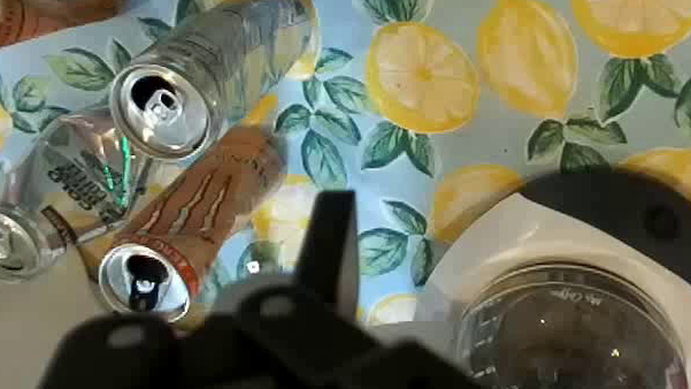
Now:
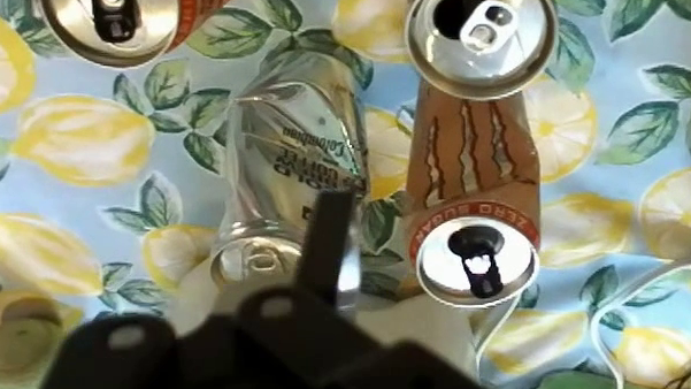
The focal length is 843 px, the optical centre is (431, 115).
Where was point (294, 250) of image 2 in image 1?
[21, 233]
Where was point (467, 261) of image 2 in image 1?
[137, 281]
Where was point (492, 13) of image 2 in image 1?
[166, 99]
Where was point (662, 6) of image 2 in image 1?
[403, 154]
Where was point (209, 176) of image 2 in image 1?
hidden
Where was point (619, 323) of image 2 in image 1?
out of view
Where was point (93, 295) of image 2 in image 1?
out of view
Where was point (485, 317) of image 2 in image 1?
hidden
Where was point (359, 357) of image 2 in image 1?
on the gripper
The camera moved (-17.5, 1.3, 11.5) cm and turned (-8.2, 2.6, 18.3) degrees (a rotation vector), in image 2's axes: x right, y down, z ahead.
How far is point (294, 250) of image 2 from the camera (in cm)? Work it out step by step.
Same point in image 1: (21, 233)
Lens distortion: small
Corrected for the turn = (21, 233) rotated by (8.2, -2.6, -18.3) degrees = (22, 243)
Shift in x = 22 − 294 = -272 px
Pixels from centre = 22 − 431 = -409 px
Depth = (focal length × move right − pixels from centre × move ahead) ÷ shift = (843 × (-17.5) − (-409) × 11.5) ÷ (-272) = (-14752.5 − (-4703.5)) ÷ (-272) = -10049 ÷ (-272) = 36.9 cm
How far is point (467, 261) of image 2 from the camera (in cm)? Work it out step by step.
Same point in image 1: (137, 281)
Lens distortion: small
Corrected for the turn = (137, 281) rotated by (8.2, -2.6, -18.3) degrees = (150, 250)
Shift in x = 150 − 467 = -317 px
Pixels from centre = 150 − 431 = -281 px
Depth = (focal length × move right − pixels from centre × move ahead) ÷ shift = (843 × (-17.5) − (-281) × 11.5) ÷ (-317) = (-14752.5 − (-3231.5)) ÷ (-317) = -11521 ÷ (-317) = 36.3 cm
